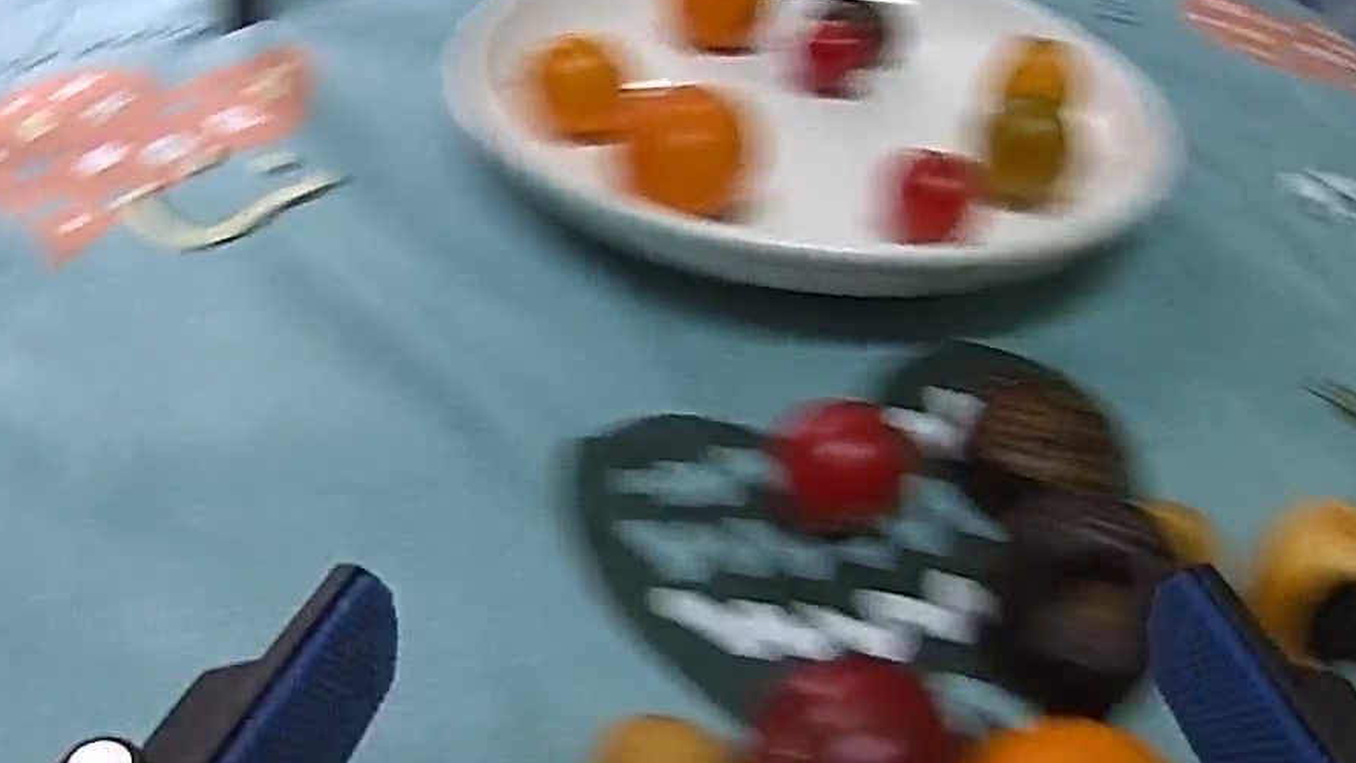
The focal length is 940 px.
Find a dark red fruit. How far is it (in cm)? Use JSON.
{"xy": [841, 454], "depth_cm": 20.2}
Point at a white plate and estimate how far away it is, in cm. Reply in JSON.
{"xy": [849, 143], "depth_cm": 34.1}
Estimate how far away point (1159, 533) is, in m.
0.18
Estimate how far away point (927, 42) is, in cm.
41.4
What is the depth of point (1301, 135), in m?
0.38
